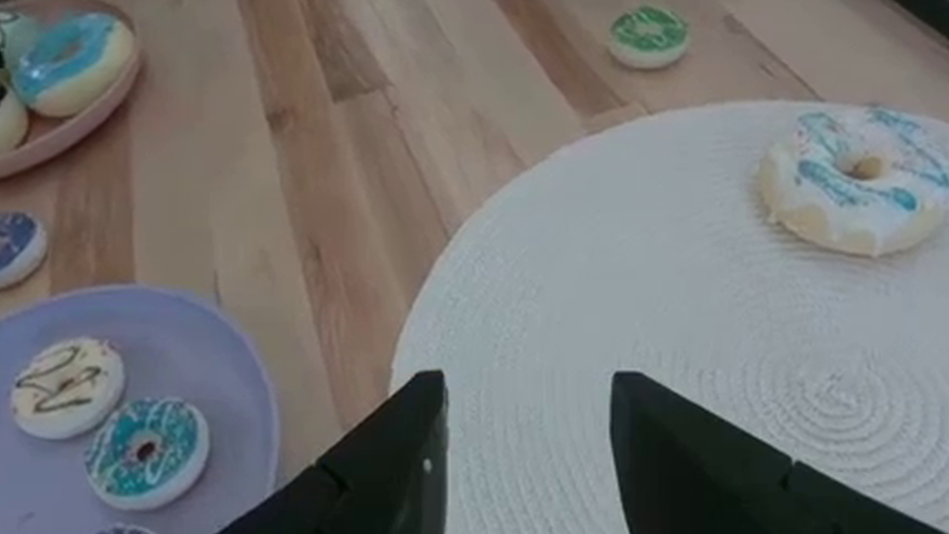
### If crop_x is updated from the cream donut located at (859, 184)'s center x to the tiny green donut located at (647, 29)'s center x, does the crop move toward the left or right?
left

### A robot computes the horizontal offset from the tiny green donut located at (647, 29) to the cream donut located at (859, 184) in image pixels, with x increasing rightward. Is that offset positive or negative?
positive

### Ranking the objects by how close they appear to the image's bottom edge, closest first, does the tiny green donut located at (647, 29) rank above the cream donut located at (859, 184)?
no

